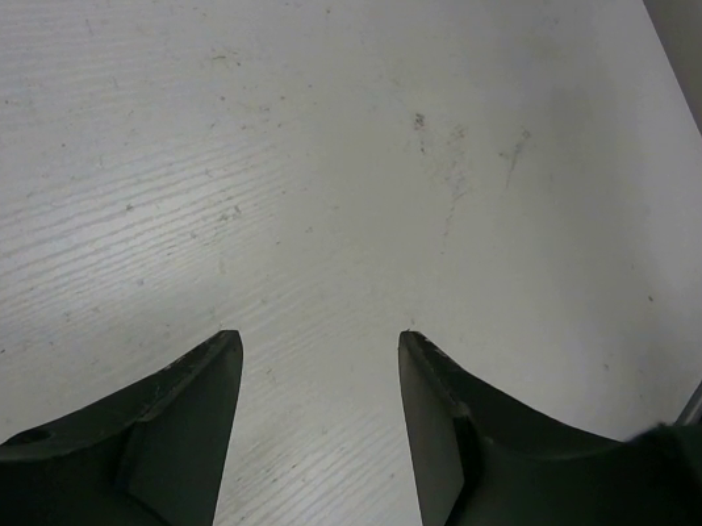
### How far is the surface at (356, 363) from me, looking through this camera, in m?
Around 0.233 meters.

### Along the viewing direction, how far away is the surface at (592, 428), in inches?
Around 12.6 inches.

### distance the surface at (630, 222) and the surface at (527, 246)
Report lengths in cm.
Around 13.6 centimeters.

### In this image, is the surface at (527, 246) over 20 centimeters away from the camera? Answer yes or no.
Yes.

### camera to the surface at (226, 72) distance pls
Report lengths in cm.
Around 23.0 centimeters.

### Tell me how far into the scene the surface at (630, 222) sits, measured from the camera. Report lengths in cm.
Around 40.6 centimeters.

